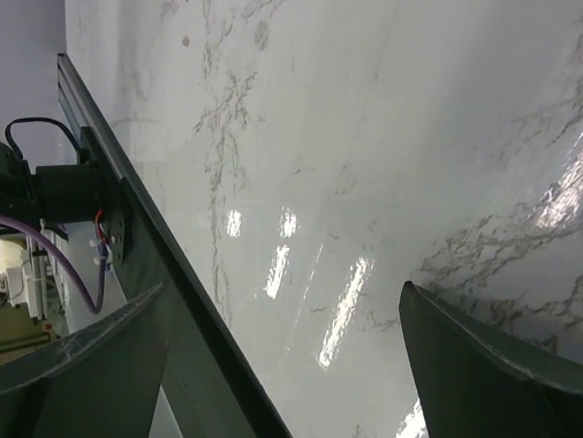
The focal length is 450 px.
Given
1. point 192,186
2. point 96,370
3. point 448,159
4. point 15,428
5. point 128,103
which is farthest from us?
point 128,103

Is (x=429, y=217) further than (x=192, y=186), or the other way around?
(x=192, y=186)

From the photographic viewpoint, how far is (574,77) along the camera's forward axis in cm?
10.4

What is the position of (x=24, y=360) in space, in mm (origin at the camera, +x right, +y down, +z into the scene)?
(-53, 28, 87)

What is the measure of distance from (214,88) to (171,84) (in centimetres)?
7.2

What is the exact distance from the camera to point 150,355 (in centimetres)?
12.4

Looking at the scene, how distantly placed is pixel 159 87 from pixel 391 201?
24.1 cm

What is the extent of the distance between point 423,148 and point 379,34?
4.2 centimetres

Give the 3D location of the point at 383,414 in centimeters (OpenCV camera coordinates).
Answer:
(3.5, 7.5, 16.9)

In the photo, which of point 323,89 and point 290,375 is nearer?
point 323,89

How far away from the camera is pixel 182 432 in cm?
36.6

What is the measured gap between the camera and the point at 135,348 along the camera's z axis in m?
0.11

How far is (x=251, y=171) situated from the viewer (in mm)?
233

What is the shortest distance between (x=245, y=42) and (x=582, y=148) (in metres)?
0.17

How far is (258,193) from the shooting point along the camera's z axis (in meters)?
0.23

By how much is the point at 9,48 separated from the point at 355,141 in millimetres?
677

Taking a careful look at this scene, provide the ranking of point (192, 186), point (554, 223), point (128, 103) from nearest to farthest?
1. point (554, 223)
2. point (192, 186)
3. point (128, 103)

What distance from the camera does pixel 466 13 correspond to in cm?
12.5

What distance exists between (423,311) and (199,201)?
197mm

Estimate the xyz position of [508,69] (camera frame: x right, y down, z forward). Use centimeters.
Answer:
(5.6, -3.8, 11.6)

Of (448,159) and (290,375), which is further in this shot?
(290,375)

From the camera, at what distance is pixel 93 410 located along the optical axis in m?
0.09

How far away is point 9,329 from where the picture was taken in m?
3.87
